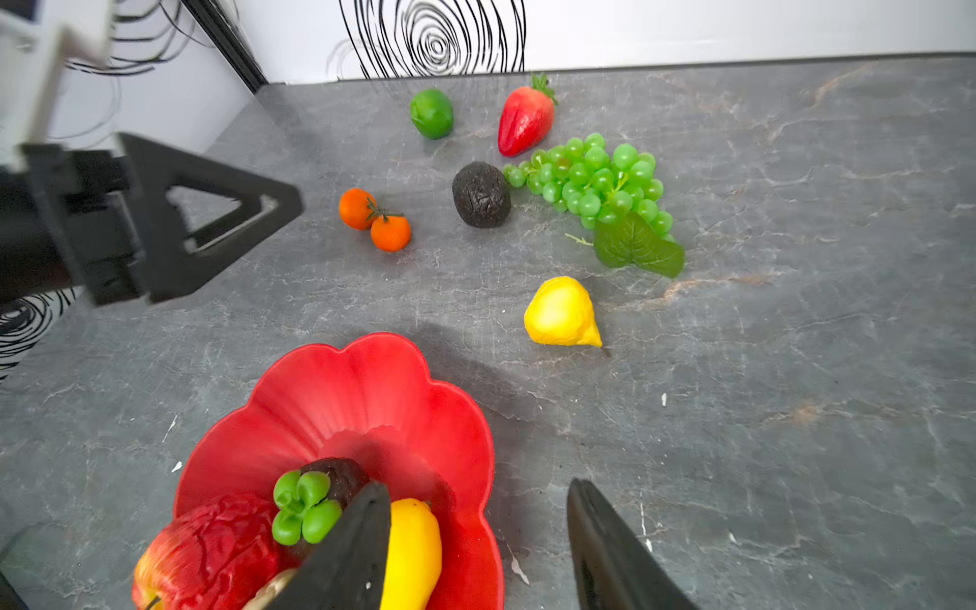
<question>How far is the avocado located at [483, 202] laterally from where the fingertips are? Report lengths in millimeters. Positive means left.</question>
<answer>-10</answer>
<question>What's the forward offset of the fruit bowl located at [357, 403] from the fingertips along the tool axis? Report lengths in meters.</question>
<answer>0.168</answer>
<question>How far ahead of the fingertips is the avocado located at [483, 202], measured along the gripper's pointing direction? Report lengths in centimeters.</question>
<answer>26.9</answer>
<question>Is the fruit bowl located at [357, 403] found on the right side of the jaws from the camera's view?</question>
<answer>no</answer>
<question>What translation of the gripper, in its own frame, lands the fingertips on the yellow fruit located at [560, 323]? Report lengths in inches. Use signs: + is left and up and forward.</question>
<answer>(-2.5, -1.5, 6.1)</answer>
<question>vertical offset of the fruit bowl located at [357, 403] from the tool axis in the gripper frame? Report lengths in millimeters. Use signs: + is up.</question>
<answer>-120</answer>
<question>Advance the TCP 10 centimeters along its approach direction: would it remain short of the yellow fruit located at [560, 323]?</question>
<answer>yes</answer>
